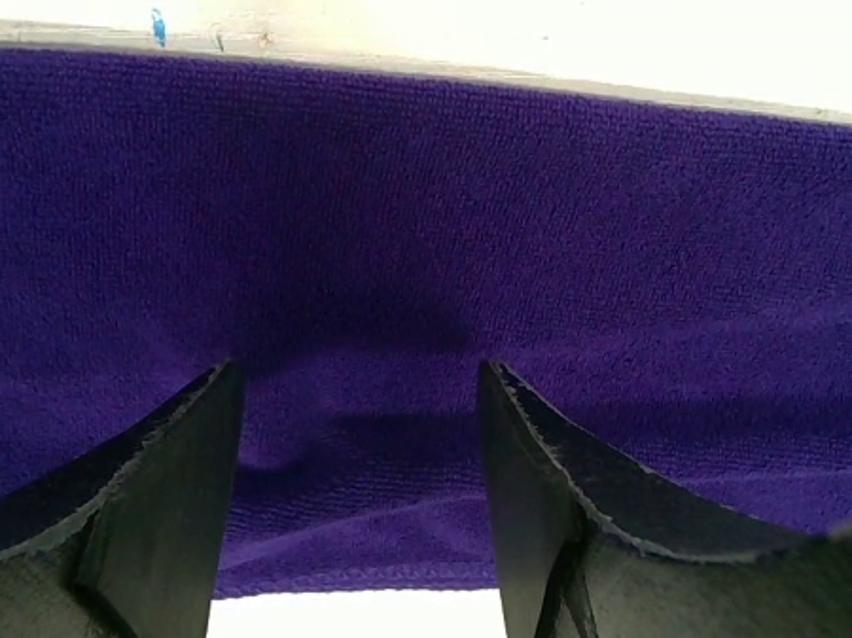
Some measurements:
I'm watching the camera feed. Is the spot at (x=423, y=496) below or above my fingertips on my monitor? below
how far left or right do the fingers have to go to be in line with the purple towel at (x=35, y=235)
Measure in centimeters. left by 5.8 centimeters
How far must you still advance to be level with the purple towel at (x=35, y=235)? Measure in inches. 0.4 inches
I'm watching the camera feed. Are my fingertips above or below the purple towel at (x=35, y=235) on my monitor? below
